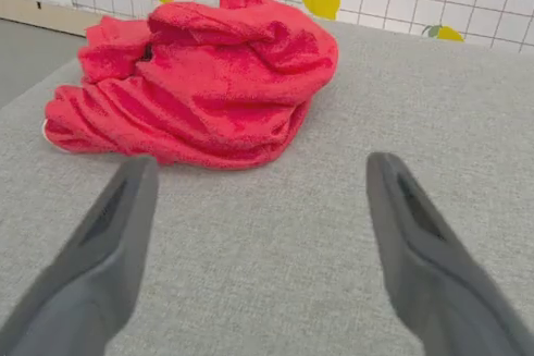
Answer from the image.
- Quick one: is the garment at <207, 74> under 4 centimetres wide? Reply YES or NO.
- NO
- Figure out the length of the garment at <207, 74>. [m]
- 0.159 metres
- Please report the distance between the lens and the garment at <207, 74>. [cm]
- 32.1 centimetres
